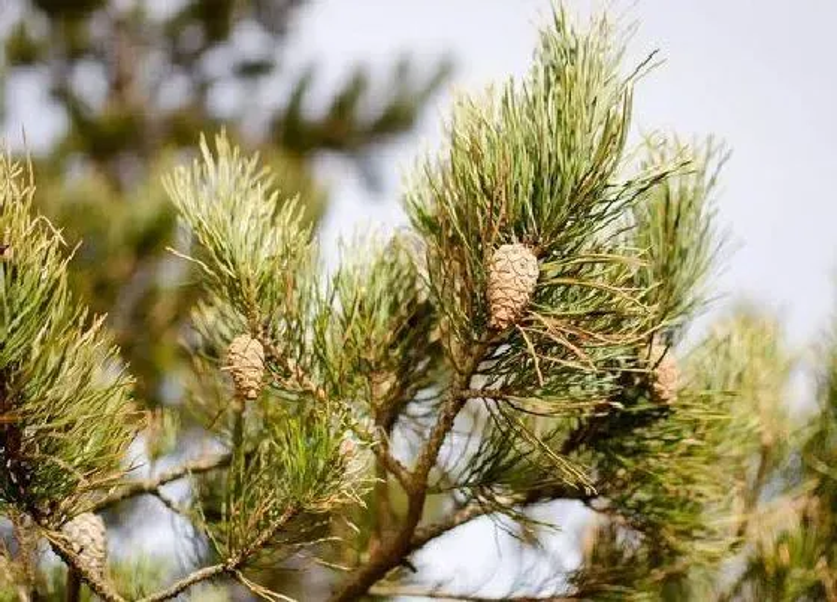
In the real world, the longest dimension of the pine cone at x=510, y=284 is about 4 centimetres.
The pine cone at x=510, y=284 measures 2 centimetres across.
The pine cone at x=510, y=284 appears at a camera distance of 81 centimetres.
